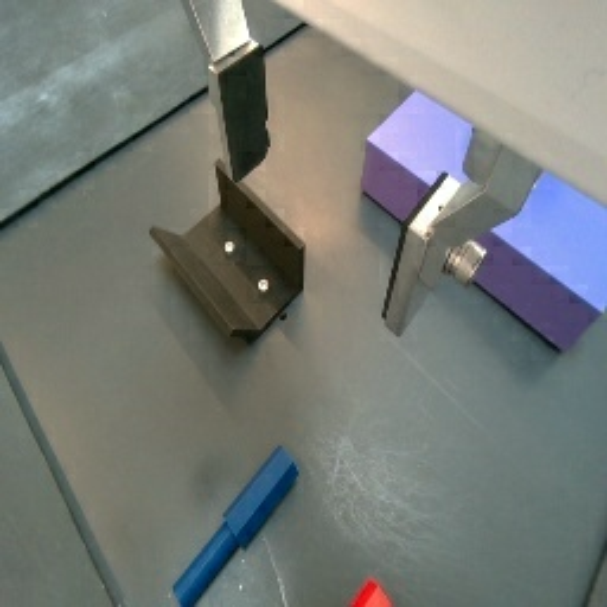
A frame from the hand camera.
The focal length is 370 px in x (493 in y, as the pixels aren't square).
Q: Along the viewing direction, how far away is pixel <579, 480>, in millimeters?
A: approximately 283mm
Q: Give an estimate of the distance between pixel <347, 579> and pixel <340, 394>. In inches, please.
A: approximately 4.1in
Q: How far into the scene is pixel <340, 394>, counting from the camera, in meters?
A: approximately 0.313m
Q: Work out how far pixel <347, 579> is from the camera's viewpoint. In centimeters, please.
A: approximately 25.4cm
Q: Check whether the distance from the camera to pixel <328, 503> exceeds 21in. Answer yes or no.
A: no
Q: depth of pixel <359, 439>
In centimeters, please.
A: approximately 29.6cm
